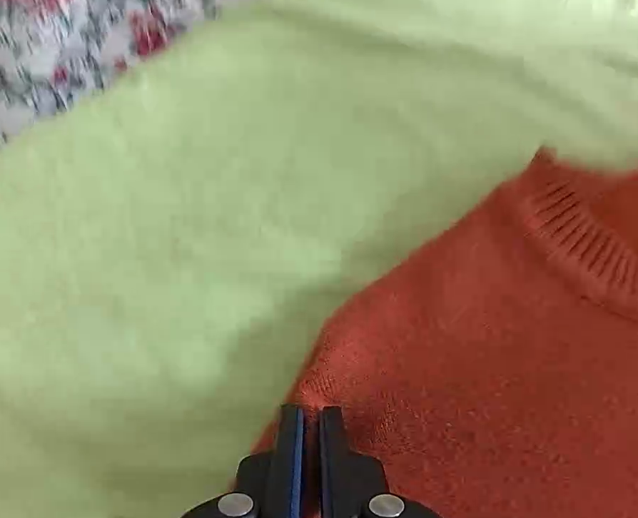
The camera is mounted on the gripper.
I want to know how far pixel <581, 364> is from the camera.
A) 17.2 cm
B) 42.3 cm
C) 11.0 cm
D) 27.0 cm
C)
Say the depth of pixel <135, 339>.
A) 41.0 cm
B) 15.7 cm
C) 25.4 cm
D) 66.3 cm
B)
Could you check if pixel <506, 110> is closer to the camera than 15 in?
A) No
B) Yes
B)
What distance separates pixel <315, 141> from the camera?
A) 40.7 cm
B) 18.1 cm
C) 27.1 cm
B)
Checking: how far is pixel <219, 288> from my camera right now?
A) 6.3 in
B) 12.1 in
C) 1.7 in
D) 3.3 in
A)
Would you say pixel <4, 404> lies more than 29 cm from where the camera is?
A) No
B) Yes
A)
